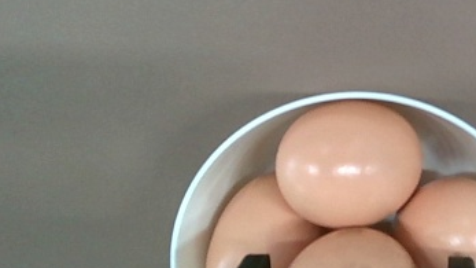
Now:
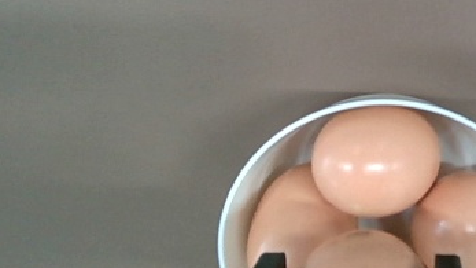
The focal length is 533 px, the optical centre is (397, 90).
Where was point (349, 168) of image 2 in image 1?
[316, 171]
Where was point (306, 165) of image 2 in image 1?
[272, 172]
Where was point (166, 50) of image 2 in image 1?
[122, 48]
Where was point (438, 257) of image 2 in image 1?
on the gripper
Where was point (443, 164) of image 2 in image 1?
[426, 171]
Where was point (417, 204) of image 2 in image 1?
[397, 212]
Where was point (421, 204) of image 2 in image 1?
[401, 212]
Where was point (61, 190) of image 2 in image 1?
[5, 206]
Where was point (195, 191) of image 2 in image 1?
[155, 206]
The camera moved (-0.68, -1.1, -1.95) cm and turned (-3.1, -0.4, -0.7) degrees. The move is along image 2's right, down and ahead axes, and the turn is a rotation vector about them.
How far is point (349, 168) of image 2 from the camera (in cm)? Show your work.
Same point in image 1: (316, 171)
Lens distortion: small
With the camera's turn undone = (316, 171) rotated by (3.1, 0.4, 0.7) degrees = (320, 141)
Parallax in x = 320 - 349 = -29 px
Pixels from centre = 320 - 397 = -77 px
Depth = (focal length * move right - pixels from centre * move ahead) / parallax = (533 * (-0.68) - (-77) * (-1.95)) / (-29) = (-362.44 - 150.15) / (-29) = -512.59 / (-29) = 17.7 cm
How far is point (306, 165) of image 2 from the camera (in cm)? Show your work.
Same point in image 1: (272, 172)
Lens distortion: small
With the camera's turn undone = (272, 172) rotated by (3.1, 0.4, 0.7) degrees = (276, 141)
Parallax in x = 276 - 306 = -30 px
Pixels from centre = 276 - 397 = -121 px
Depth = (focal length * move right - pixels from centre * move ahead) / parallax = (533 * (-0.68) - (-121) * (-1.95)) / (-30) = (-362.44 - 235.95) / (-30) = -598.39 / (-30) = 19.9 cm
